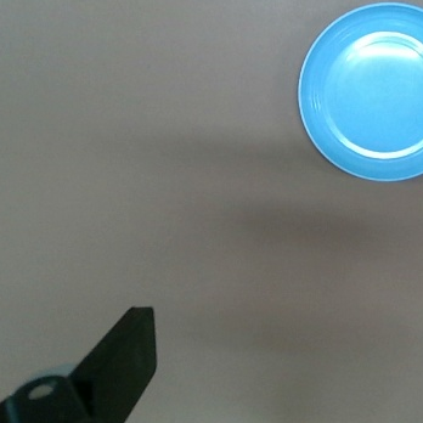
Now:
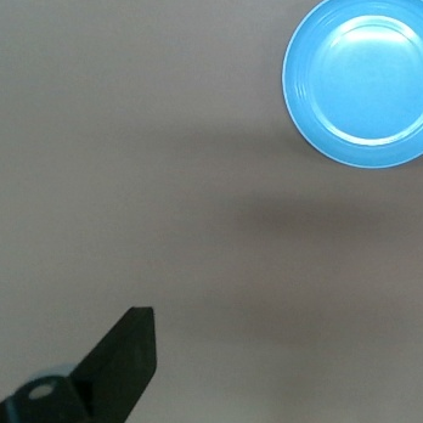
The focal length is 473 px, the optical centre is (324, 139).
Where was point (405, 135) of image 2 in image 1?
[416, 149]
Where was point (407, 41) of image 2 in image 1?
[421, 58]
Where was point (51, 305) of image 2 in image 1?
[58, 307]
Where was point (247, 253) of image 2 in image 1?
[255, 261]
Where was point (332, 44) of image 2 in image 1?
[347, 58]
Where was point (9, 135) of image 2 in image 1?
[25, 136]
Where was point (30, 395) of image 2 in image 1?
on the gripper
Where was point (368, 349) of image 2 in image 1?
[372, 361]
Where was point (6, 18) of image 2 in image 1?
[30, 22]
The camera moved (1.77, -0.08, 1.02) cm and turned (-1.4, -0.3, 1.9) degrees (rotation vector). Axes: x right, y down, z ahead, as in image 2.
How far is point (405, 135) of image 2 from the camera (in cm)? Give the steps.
Match in image 1: (416, 149)
Lens distortion: small
Corrected for the turn = (416, 149) rotated by (1.4, 0.3, -1.9) degrees = (419, 134)
Shift in x = 419 - 405 = 14 px
Pixels from centre = 419 - 324 = 95 px
Depth = (focal length * move right - pixels from centre * move ahead) / shift = (473 * 1.77 - 95 * 1.02) / 14 = (837.21 - 96.9) / 14 = 740.31 / 14 = 52.9 cm
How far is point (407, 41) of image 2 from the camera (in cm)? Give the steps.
Match in image 1: (421, 58)
Lens distortion: small
Corrected for the turn = (421, 58) rotated by (1.4, 0.3, -1.9) degrees = (421, 43)
Shift in x = 421 - 407 = 14 px
Pixels from centre = 421 - 324 = 97 px
Depth = (focal length * move right - pixels from centre * move ahead) / shift = (473 * 1.77 - 97 * 1.02) / 14 = (837.21 - 98.94) / 14 = 738.27 / 14 = 52.7 cm
